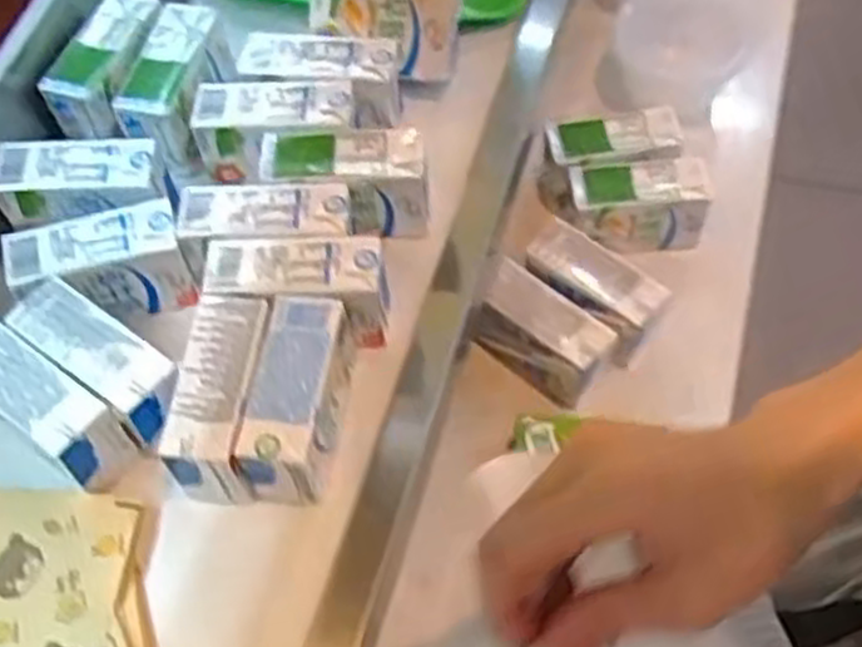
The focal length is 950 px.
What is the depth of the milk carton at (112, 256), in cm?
62.2
